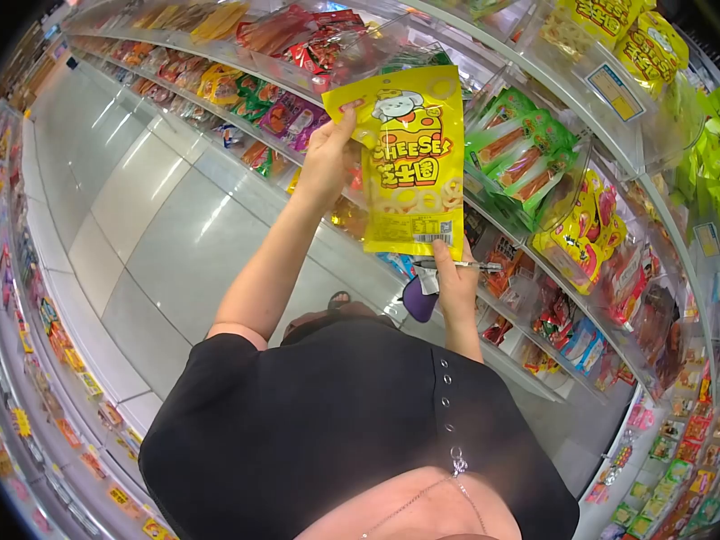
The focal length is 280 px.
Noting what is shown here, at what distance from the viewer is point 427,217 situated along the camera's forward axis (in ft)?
1.080

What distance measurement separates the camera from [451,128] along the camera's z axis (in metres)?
0.264

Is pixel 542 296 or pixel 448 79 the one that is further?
pixel 542 296

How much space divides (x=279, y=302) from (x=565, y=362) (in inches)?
38.09

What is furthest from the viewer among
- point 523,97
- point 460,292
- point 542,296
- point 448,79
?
point 542,296

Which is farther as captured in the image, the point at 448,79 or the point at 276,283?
the point at 276,283

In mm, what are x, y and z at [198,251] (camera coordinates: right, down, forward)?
(-782, -95, 1179)

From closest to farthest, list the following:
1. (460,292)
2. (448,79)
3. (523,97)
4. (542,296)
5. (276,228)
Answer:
1. (448,79)
2. (276,228)
3. (460,292)
4. (523,97)
5. (542,296)

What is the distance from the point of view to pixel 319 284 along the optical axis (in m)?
1.361

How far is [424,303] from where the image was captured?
54.7cm

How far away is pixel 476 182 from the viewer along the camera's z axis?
451mm

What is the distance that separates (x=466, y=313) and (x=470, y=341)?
0.043m

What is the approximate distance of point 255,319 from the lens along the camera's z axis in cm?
32.8

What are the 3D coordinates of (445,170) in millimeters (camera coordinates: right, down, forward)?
(97, -114, 292)

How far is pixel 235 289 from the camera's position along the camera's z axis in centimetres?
32.1

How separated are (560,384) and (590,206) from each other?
0.953 meters

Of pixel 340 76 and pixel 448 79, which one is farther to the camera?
pixel 340 76

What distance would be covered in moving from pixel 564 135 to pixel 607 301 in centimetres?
39.7

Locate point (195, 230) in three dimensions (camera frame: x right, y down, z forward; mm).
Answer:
(-846, -208, 1235)

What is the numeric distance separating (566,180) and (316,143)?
511mm

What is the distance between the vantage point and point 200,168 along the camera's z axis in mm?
1335

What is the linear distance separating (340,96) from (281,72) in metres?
0.355

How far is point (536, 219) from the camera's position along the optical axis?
0.468 meters
